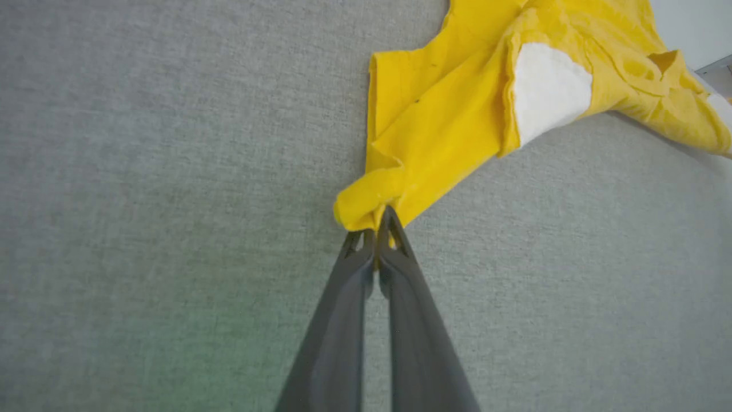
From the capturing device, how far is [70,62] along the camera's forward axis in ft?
0.332

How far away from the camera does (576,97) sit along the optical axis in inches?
6.59

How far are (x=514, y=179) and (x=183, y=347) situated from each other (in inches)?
6.96

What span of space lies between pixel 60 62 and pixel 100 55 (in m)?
0.014

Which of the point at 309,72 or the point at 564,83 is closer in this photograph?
the point at 309,72

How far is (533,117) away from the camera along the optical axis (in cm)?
15.2

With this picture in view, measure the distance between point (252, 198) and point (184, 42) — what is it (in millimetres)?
72

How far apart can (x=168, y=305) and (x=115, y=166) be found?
0.054m

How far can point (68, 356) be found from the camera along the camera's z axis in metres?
0.086

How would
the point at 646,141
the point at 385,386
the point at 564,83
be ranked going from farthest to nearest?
the point at 646,141 > the point at 564,83 > the point at 385,386

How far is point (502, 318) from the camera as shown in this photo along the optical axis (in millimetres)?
144

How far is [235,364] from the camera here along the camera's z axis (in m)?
0.102

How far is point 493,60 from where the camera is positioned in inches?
5.72

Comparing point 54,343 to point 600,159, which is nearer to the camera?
point 54,343

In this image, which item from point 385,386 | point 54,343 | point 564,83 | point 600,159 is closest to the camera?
point 54,343

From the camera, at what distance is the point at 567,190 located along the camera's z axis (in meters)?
0.177

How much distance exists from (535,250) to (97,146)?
0.688 ft

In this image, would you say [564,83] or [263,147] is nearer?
[263,147]

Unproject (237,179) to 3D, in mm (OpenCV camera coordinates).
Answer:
(-50, -6, 112)

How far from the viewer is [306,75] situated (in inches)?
5.11

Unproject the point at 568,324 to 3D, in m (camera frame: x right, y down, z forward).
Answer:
(0.121, 0.077, 0.160)

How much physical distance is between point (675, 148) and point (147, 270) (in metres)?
0.408

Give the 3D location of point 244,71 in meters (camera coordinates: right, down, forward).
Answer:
(-0.051, -0.053, 0.121)
